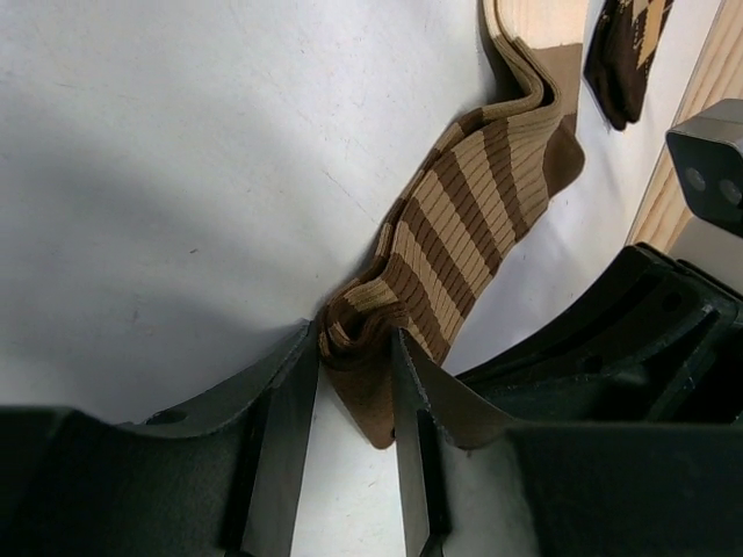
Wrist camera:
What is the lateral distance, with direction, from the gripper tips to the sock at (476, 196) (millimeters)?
Probably 49 millimeters right.

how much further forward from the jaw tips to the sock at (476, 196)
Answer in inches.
2.6 inches from the fingertips.

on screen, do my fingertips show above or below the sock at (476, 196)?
In the camera image, the fingertips are below the sock at (476, 196).

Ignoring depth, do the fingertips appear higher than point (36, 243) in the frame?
No.

